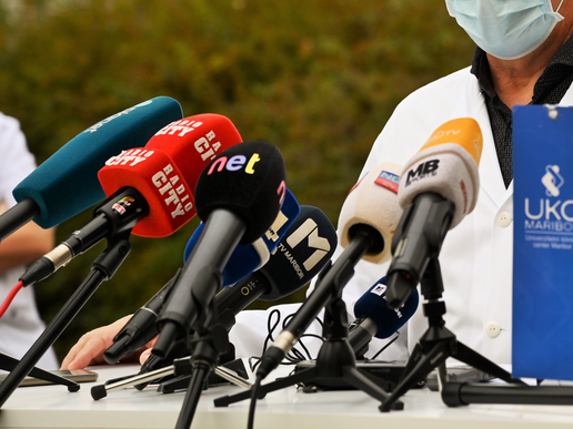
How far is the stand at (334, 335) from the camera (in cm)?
353.9
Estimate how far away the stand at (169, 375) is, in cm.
362.7
